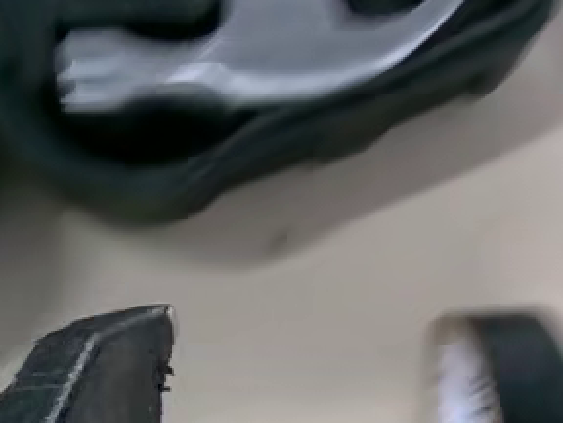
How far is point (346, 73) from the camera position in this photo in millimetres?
182

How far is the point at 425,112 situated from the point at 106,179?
8.2 centimetres

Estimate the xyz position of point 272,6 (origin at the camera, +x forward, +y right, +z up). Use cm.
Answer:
(19.1, -0.1, 4.8)

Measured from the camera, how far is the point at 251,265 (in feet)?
0.613

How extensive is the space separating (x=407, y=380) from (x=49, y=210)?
0.093 m

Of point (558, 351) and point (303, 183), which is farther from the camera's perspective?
point (303, 183)

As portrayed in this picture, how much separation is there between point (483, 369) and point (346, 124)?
65 mm

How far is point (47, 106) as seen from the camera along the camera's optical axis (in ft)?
0.580

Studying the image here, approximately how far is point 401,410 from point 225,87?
84 mm

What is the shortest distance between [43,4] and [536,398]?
138mm

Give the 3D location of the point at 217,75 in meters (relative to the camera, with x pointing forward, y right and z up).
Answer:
(0.181, -0.014, 0.030)

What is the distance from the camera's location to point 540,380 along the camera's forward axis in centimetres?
15.0

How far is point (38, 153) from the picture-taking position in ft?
0.555

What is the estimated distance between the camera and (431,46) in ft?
0.610

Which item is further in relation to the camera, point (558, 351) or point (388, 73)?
point (388, 73)

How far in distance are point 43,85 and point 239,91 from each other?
1.66 inches

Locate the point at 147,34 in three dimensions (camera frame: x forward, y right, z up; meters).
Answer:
(0.188, -0.030, 0.040)

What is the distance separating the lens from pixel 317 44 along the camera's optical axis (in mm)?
186

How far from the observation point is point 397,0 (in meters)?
0.198

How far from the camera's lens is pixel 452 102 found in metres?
0.213
